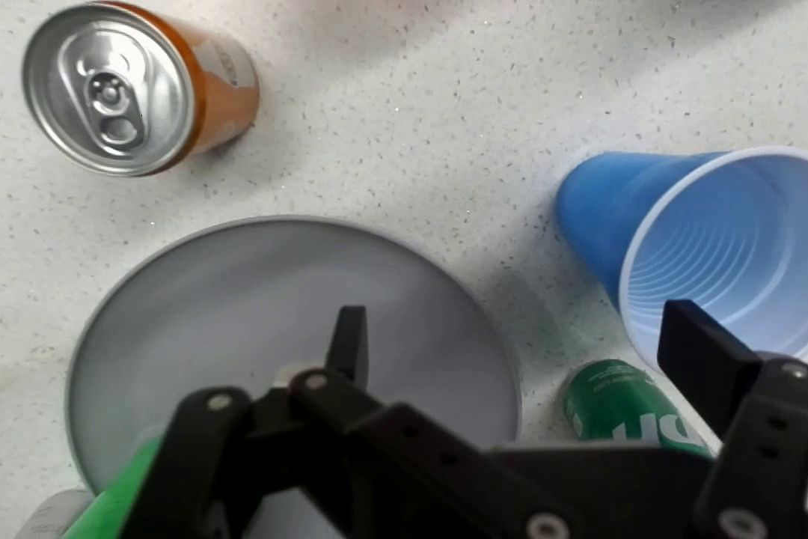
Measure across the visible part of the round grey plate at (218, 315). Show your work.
Physical size ~ 23.7 cm
Edge pixels: (70, 367), (488, 320)
Apparent size = sqrt((488 - 70)**2 + (367 - 320)**2) = 421 px
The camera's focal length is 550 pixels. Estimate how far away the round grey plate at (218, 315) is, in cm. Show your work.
Depth = focal length * physical size / apparent size = 550 * 23.7 / 421 = 31.0 cm
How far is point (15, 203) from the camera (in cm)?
28.3
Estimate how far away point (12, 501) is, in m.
0.340
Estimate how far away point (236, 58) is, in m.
0.239
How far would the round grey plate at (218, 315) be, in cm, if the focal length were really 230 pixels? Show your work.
Depth = focal length * physical size / apparent size = 230 * 23.7 / 421 = 12.9 cm
